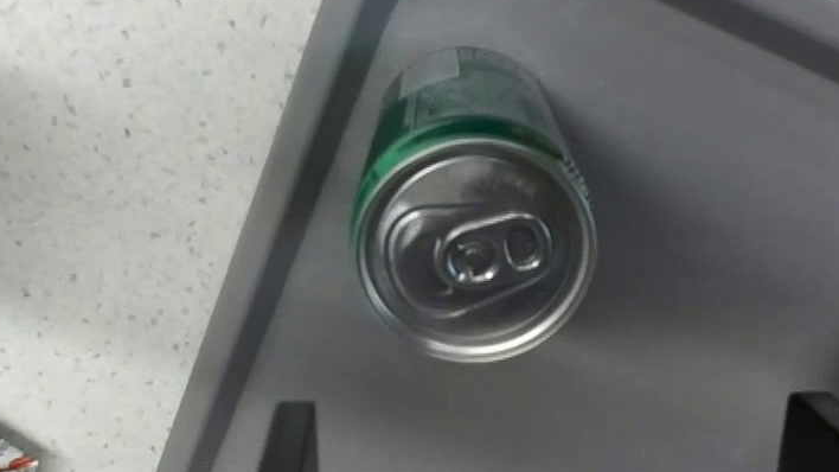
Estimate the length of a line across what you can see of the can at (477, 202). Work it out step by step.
True size ≈ 5.1 cm
Edge pixels: (354, 244), (577, 169)
Size in the image = sqrt((577 - 354)^2 + (244 - 169)^2) = 235 px
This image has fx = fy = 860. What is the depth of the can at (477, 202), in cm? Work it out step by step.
Distance = focal length * true size / size in the image = 860 * 5.1 / 235 = 18.7 cm
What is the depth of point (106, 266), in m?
0.32
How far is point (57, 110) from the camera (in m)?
0.29
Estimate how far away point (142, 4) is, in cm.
27.1
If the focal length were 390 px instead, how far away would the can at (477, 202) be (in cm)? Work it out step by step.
Distance = focal length * true size / size in the image = 390 * 5.1 / 235 = 8.5 cm
